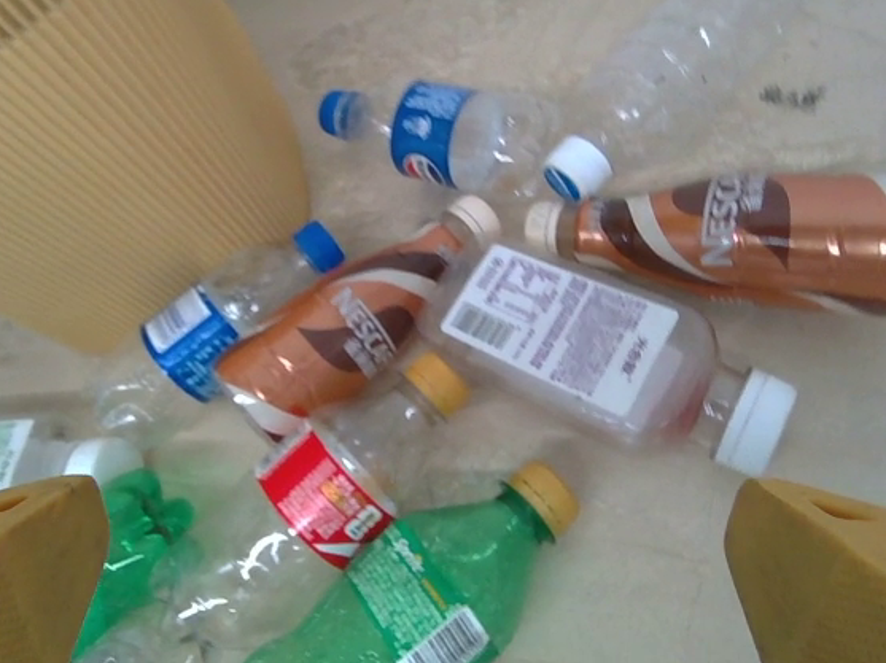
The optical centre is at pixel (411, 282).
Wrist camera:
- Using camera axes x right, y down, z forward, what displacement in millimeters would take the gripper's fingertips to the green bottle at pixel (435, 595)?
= 8, 80, 132
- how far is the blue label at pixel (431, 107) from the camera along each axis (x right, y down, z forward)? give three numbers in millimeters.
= 11, -96, 345
